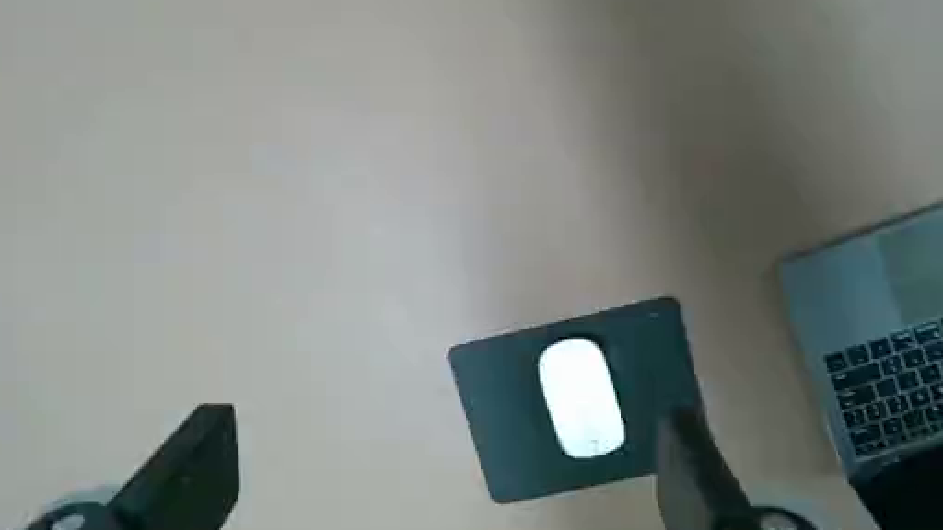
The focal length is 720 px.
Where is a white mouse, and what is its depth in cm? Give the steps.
Pixel: (581, 398)
Endpoints: (548, 407), (613, 388)
Span in pixels = √((613 − 548)² + (407 − 388)²) = 68 px
Actual span ≈ 6.0 cm
Depth = focal length × actual span ÷ span in pixels = 720 × 6.0 ÷ 68 = 63.5 cm
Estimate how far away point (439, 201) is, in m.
0.614
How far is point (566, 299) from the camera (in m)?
0.622
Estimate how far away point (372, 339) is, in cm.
64.2
